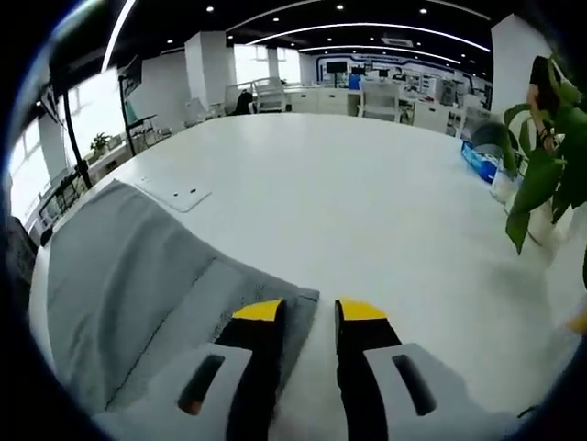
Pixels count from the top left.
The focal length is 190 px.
**Question:** Is the distance from the camera to the surface at (x=333, y=59) greater than the distance to the surface at (x=329, y=356)? (Y/N)
**Answer:** Y.

**Question:** Tell me which of the surface at (x=179, y=299) and the surface at (x=216, y=82) sits nearer to the lens.
**Answer:** The surface at (x=179, y=299).

**Question:** From the camera, how far is the surface at (x=411, y=77) in meters?
**Answer:** 3.97 metres.

